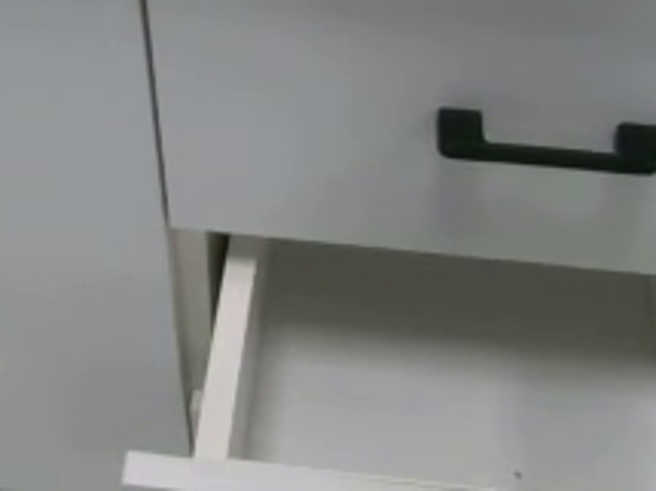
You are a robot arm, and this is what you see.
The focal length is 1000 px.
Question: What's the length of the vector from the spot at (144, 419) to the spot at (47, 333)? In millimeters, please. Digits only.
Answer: 107

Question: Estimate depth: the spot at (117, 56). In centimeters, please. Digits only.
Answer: 40.6

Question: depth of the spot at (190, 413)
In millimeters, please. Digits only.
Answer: 656

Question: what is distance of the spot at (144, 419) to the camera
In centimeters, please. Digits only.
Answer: 64.5

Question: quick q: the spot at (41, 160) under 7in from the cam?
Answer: No.

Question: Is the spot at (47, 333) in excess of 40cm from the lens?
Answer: Yes.

